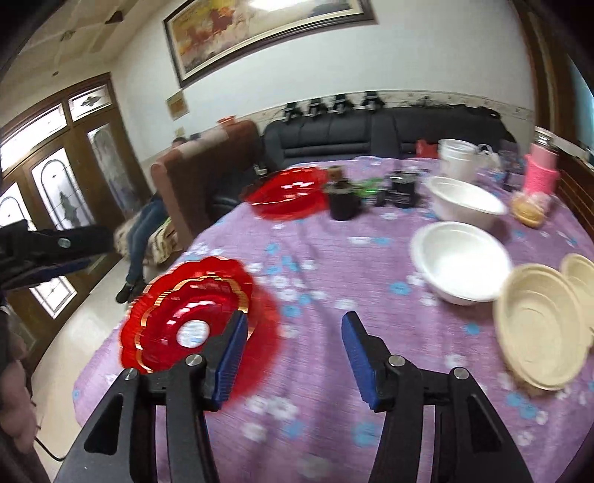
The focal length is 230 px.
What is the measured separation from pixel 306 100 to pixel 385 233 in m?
1.599

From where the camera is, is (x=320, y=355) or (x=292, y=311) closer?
(x=320, y=355)

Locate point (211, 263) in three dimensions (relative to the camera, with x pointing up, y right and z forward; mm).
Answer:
(-10, -118, 312)

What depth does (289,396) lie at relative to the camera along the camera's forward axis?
18.5 cm

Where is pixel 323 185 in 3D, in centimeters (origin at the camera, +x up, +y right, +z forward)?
(13.4, 5.6, 41.3)

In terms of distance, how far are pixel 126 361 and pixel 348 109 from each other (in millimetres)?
1688

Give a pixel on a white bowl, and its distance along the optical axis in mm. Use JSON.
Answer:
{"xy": [460, 264], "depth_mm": 245}

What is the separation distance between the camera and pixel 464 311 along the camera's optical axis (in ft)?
0.659

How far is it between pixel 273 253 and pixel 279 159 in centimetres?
138.8

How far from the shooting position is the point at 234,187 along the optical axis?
4.718ft

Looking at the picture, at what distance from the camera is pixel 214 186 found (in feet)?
4.729

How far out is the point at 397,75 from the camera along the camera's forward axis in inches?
41.98

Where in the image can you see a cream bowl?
[538,331]

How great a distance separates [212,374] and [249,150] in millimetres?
1869

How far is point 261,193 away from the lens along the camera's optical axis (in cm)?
54.5

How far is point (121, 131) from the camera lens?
7.040ft

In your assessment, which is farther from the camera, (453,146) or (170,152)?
(170,152)

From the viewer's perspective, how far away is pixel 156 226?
1658mm

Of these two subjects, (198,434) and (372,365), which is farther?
(372,365)
